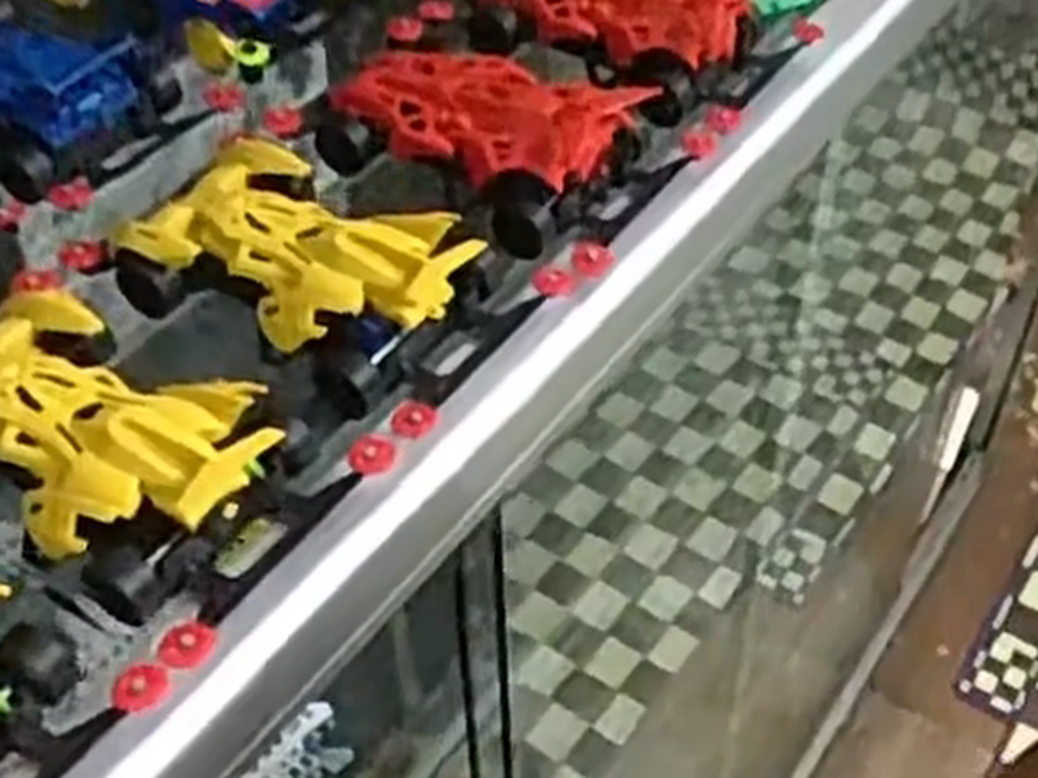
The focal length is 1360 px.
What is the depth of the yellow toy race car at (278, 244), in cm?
44.1
